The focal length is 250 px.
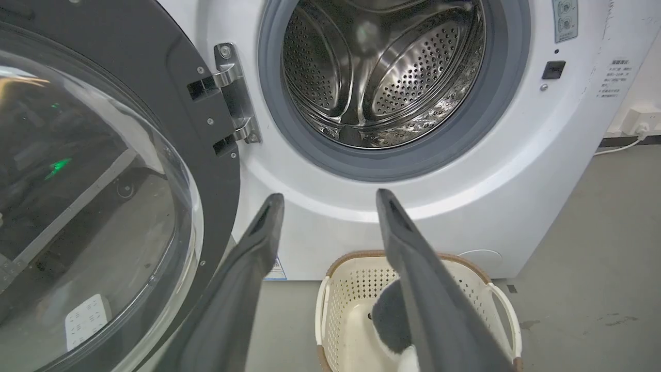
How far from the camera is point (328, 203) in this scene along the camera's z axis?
462 millimetres

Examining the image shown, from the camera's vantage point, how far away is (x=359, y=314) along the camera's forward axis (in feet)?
1.82

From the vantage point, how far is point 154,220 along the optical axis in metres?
0.29

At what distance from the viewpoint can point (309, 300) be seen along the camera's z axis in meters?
0.59

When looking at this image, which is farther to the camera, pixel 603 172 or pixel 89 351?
pixel 603 172

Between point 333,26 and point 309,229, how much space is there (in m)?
0.49

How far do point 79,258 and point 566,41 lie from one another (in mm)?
599

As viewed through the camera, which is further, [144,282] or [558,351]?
[558,351]

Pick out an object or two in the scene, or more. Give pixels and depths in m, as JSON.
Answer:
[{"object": "plush", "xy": [390, 320], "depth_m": 0.440}]

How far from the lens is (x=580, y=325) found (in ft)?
1.58

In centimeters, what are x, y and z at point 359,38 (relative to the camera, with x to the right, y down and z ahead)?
(8.0, -34.9, 62.2)

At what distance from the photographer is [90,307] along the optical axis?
0.879ft

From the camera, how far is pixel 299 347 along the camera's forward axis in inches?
20.60

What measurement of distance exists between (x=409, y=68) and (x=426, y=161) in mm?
367

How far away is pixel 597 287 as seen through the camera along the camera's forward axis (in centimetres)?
53.4

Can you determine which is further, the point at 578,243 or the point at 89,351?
the point at 578,243

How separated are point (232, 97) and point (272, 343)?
50.1 cm

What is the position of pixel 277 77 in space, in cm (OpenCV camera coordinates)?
(-6.5, -13.4, 33.3)
